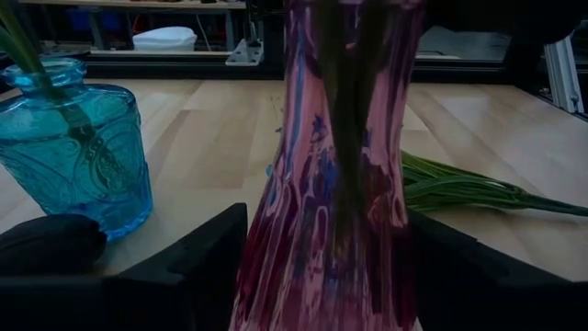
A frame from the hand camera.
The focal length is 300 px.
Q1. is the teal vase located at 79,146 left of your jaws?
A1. yes

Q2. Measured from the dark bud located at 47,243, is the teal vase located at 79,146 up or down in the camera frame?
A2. up

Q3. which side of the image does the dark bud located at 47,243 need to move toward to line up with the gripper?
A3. right

